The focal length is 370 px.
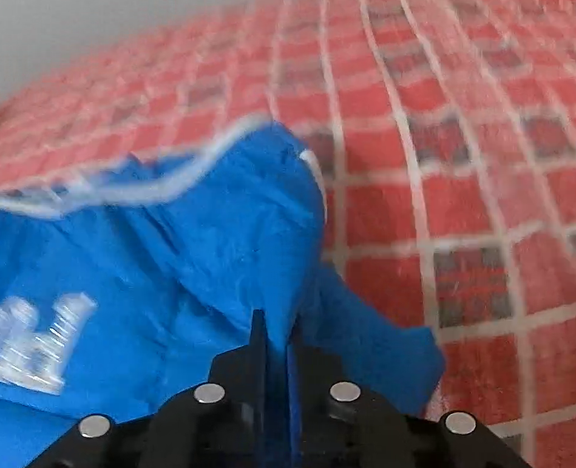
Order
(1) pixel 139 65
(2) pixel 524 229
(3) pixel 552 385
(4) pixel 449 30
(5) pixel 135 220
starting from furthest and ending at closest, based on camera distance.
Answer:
(1) pixel 139 65 > (4) pixel 449 30 > (5) pixel 135 220 > (2) pixel 524 229 > (3) pixel 552 385

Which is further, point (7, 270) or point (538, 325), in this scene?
point (7, 270)

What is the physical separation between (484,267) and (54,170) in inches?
14.89

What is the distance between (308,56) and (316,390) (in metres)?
0.306

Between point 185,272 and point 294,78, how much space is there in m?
0.200

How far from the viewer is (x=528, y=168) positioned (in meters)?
0.197

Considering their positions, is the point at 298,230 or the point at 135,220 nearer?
the point at 298,230

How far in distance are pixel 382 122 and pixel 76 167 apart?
0.276 m

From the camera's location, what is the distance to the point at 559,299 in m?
0.153

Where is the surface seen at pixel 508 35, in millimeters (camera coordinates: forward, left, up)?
(274, -215, 188)

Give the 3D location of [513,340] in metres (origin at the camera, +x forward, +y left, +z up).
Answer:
(0.152, -0.110, -0.052)

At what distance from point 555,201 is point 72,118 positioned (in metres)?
0.475

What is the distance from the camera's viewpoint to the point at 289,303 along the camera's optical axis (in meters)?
0.120

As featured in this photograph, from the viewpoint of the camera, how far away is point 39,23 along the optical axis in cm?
75.1

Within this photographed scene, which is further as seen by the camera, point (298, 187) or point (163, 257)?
point (163, 257)

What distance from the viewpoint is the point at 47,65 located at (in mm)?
869

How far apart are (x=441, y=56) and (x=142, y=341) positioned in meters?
0.306

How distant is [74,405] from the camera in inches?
6.12

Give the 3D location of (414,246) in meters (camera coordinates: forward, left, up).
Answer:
(0.192, -0.068, -0.007)

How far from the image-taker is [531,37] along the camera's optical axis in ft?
0.874

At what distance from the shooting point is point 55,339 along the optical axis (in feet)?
0.591

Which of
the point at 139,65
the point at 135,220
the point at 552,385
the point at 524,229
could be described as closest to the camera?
the point at 552,385

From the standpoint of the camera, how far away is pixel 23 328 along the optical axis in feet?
0.616
